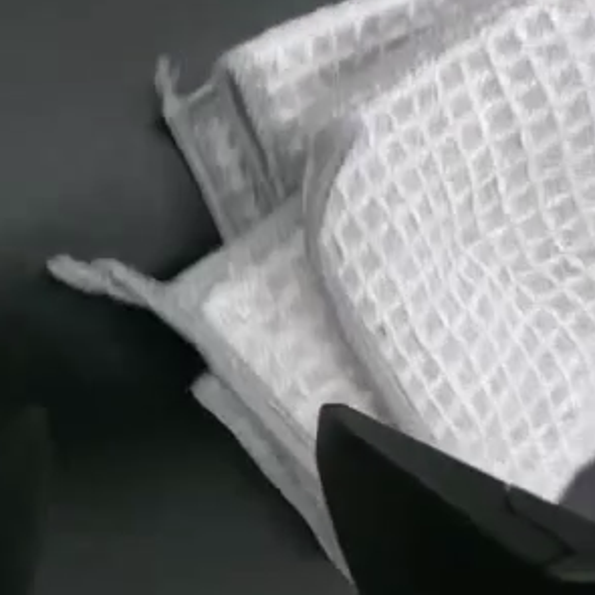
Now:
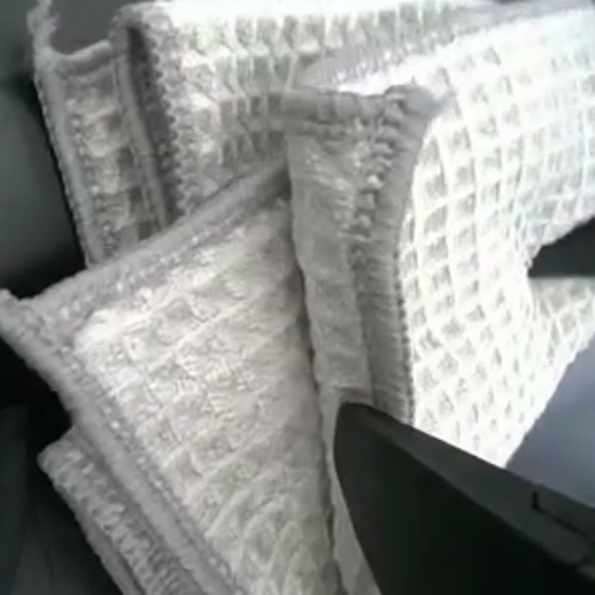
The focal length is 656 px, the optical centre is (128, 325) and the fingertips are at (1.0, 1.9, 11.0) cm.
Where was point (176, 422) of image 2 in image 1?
[282, 360]
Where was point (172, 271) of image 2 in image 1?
[269, 251]
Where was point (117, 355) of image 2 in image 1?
[233, 316]
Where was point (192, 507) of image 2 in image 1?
[302, 418]
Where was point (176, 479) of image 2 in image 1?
[288, 400]
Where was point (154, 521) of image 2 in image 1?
[273, 428]
